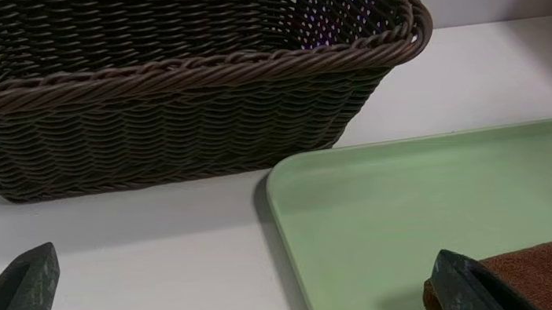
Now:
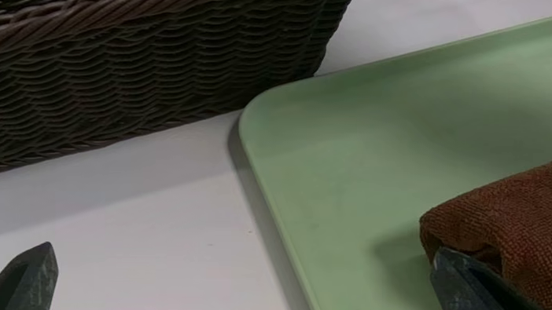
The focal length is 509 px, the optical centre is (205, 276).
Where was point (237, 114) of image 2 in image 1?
[265, 173]
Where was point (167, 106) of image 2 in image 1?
[203, 159]
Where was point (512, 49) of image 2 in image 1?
[505, 142]
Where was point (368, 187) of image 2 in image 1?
[377, 250]
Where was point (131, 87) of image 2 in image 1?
[177, 141]
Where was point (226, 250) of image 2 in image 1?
[249, 293]
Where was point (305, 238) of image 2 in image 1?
[320, 290]
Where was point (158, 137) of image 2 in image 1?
[191, 186]
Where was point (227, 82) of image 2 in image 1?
[259, 145]
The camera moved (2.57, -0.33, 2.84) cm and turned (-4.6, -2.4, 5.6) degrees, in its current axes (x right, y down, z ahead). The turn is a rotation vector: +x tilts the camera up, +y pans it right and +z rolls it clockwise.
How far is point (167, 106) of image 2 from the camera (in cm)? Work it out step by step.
Match in image 1: (203, 159)
Lens distortion: small
Corrected for the turn = (203, 159) rotated by (4.6, 2.4, -5.6) degrees = (211, 115)
Disparity in x = 211 - 167 = 44 px
Pixels from centre = 211 - 205 = 6 px
Depth = (focal length · move right - pixels from centre · move ahead) / disparity = (509 · 2.57 - 6 · 2.84) / 44 = (1308.13 - 17.04) / 44 = 1291.09 / 44 = 29.3 cm
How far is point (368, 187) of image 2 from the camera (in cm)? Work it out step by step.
Match in image 1: (377, 250)
Lens distortion: small
Corrected for the turn = (377, 250) rotated by (4.6, 2.4, -5.6) degrees = (397, 190)
Disparity in x = 397 - 368 = 29 px
Pixels from centre = 397 - 205 = 192 px
Depth = (focal length · move right - pixels from centre · move ahead) / disparity = (509 · 2.57 - 192 · 2.84) / 29 = (1308.13 - 545.28) / 29 = 762.85 / 29 = 26.3 cm
